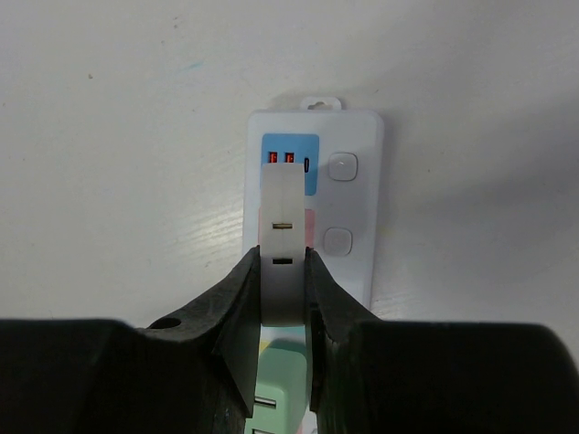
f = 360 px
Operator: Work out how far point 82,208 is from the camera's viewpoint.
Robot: 28.8cm
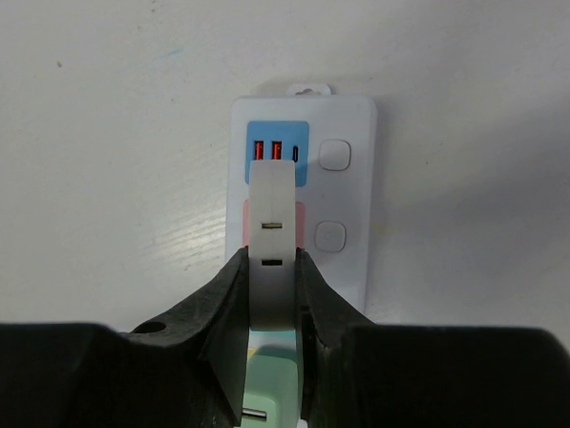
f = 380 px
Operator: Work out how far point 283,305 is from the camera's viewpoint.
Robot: 12.9cm
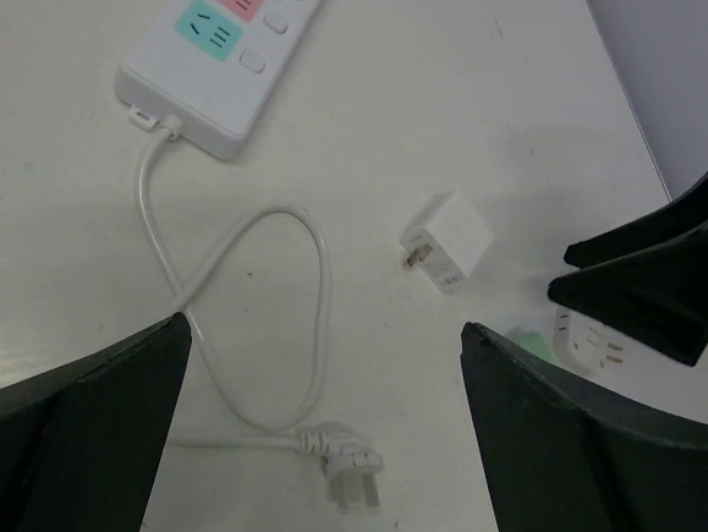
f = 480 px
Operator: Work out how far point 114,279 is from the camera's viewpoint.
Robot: 25.0cm
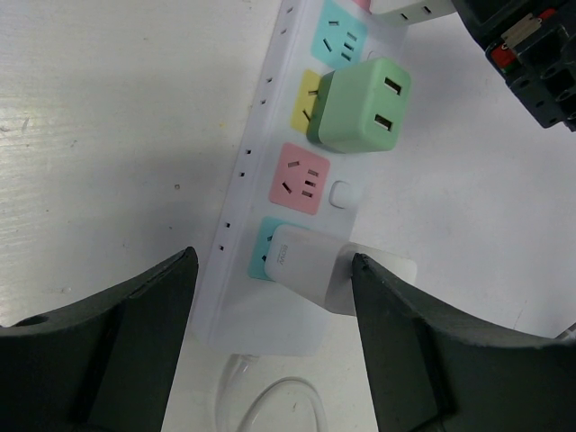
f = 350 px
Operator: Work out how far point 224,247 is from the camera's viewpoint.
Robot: 19.6cm
